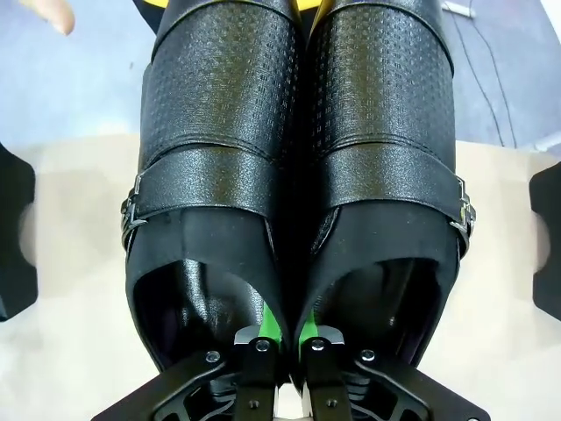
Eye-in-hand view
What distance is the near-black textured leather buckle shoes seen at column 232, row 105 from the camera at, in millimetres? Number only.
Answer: 108
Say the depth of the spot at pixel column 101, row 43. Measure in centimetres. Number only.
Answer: 122.4
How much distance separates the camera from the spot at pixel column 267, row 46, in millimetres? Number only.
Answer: 114
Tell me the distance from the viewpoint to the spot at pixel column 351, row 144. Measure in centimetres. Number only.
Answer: 10.6
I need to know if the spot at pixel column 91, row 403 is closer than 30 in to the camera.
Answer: yes
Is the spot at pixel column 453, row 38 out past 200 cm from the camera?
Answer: no
